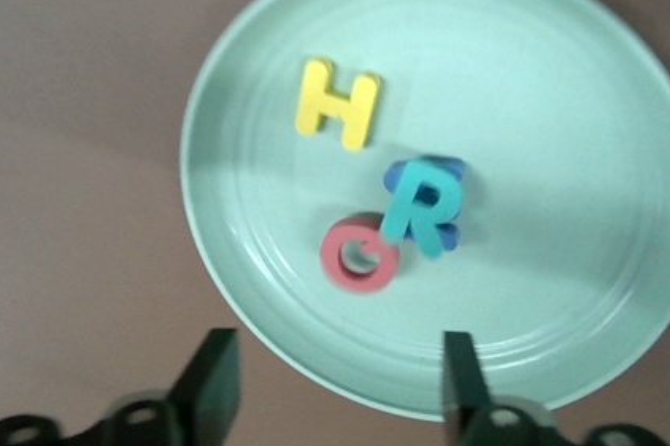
Robot self-check: advance 17 centimeters in gripper direction; still short of the mint green plate at <512, 76>?
(A) No (B) Yes
A
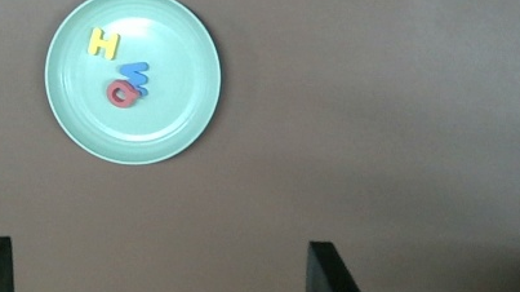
Robot self-check: advance 20 centimeters in gripper direction; still short of the mint green plate at <160, 32>?
(A) No (B) Yes
B
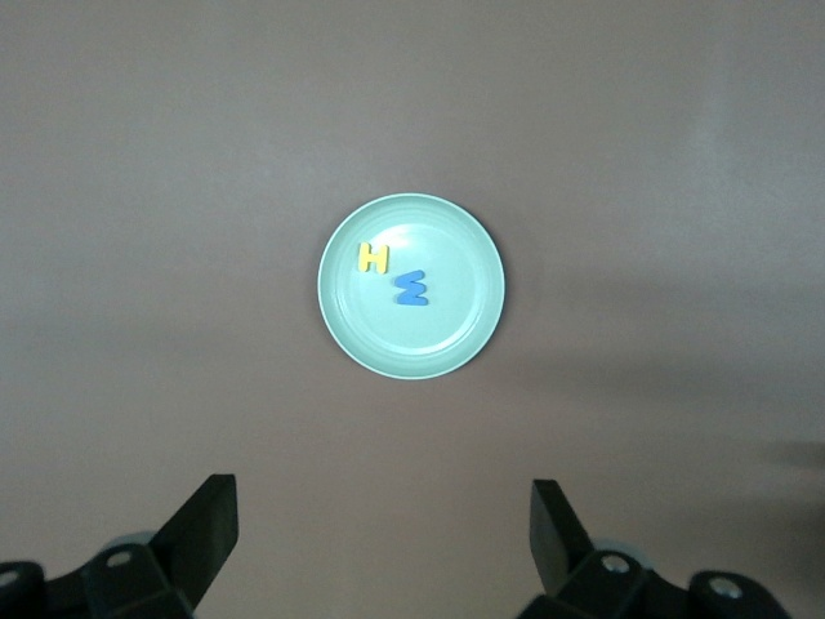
Robot self-check: advance 20 centimeters in gripper direction; still short of the mint green plate at <417, 319>?
(A) No (B) Yes
B
